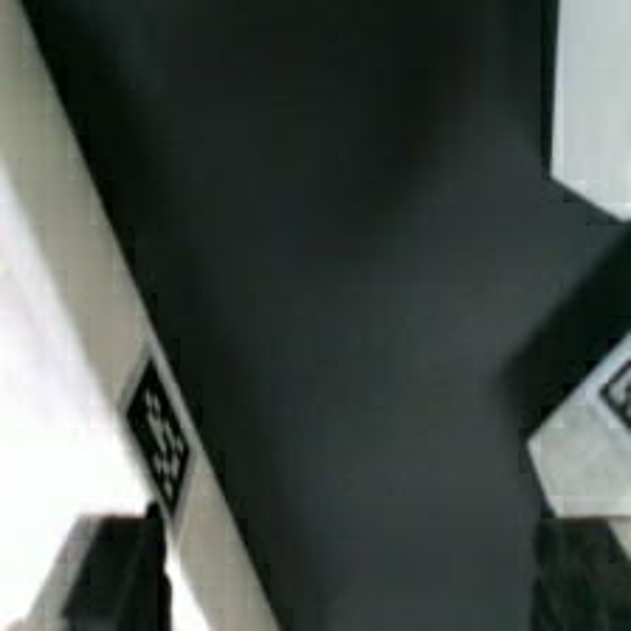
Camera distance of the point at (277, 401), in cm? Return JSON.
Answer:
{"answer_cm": 13.8}
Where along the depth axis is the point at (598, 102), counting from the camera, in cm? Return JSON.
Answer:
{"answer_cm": 10.6}
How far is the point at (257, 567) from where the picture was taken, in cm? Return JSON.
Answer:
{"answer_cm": 14.9}
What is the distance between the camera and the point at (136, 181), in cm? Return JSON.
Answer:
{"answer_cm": 12.3}
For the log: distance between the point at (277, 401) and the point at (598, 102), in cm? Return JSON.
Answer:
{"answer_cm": 9.6}
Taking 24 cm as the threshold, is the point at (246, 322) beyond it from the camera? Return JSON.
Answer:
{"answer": false}
